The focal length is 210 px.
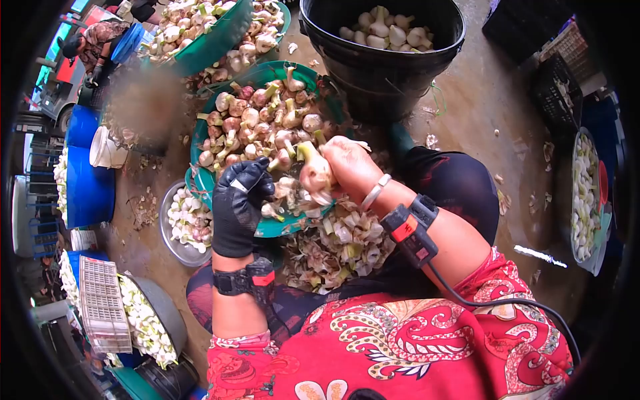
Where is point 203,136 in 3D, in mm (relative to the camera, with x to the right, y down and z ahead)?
(-409, -199, 622)

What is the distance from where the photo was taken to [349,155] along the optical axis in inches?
10.04

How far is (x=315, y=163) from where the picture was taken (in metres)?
0.28

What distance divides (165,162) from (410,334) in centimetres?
117.1

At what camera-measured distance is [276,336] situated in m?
0.31

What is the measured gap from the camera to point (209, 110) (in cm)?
61.6

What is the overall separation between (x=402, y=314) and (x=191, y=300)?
350 millimetres

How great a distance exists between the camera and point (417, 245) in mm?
188

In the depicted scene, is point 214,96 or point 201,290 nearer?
point 201,290

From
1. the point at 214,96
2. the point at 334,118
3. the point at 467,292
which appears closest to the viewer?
the point at 467,292

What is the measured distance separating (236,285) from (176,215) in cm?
68.9

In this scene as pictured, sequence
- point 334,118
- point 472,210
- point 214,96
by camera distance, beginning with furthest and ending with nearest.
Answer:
1. point 214,96
2. point 334,118
3. point 472,210

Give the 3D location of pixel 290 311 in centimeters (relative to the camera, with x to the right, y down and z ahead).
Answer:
(-5.6, 23.3, 35.0)

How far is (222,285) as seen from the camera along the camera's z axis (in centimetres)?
24.1

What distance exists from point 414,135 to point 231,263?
2.193 ft

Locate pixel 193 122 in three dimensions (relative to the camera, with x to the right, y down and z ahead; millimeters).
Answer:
(-594, -332, 795)

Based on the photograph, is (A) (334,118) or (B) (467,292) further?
(A) (334,118)

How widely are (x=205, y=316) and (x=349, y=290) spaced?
0.27 metres

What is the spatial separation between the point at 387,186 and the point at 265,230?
0.42 m

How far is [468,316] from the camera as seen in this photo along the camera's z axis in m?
0.12

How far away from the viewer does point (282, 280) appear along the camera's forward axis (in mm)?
705

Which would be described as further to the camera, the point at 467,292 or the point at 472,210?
the point at 472,210

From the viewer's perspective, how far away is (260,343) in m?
0.24
